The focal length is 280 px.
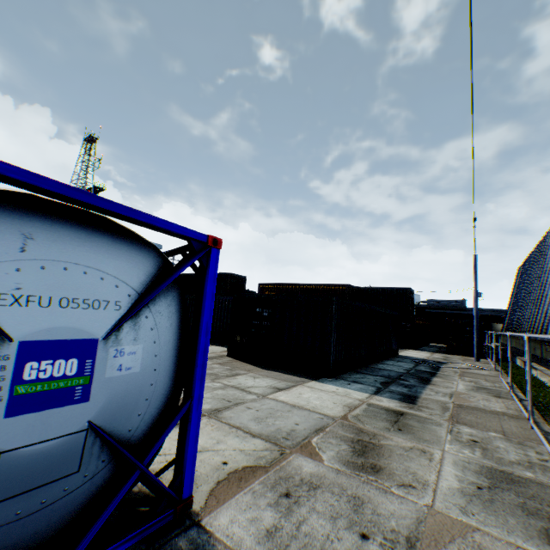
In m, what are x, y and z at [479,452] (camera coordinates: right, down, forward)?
(3.68, 3.20, 4.96)

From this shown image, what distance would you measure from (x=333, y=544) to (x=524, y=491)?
3157mm

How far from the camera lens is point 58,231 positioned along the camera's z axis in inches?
86.3

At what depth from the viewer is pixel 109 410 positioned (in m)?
2.34

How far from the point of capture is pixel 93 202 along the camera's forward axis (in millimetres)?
2256

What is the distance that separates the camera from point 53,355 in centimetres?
202

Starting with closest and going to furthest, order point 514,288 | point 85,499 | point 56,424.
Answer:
point 56,424, point 85,499, point 514,288

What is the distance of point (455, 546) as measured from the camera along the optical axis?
2.77 metres

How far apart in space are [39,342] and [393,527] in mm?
3832

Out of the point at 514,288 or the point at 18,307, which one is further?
the point at 514,288

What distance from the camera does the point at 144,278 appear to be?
2742 millimetres

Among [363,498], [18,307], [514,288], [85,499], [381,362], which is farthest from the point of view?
[514,288]

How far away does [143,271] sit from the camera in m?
2.75

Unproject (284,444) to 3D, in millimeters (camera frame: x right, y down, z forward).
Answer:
(152, 2857, 4629)

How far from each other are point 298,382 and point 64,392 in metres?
7.78

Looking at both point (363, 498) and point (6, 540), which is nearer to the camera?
point (6, 540)

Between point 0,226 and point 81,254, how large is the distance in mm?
505

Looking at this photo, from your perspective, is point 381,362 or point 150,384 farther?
point 381,362

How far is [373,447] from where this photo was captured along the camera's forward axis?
4.81m

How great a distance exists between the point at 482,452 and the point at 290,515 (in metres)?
4.12

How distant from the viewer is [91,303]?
7.40 feet

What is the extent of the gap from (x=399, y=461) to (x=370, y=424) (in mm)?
1509

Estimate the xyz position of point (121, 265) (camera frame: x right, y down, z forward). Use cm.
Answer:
(-142, -9, 255)
